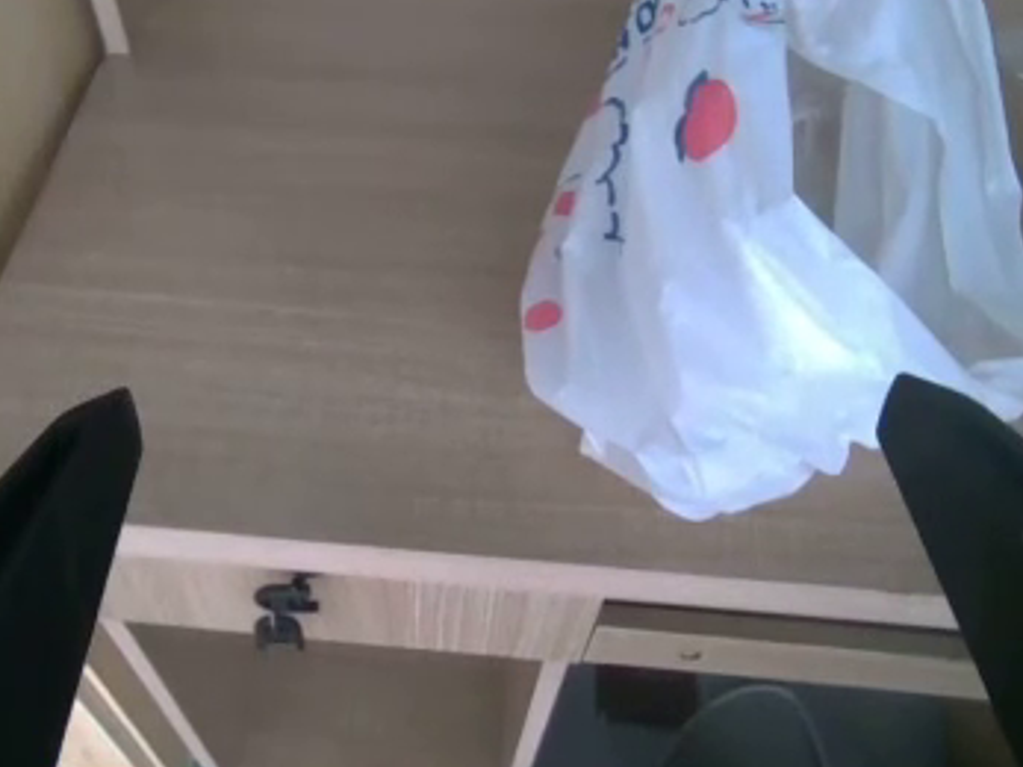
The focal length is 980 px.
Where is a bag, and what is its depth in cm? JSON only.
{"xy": [767, 234], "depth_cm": 30.2}
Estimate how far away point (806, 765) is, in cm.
108.5
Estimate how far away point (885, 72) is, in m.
0.479
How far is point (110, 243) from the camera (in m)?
0.521
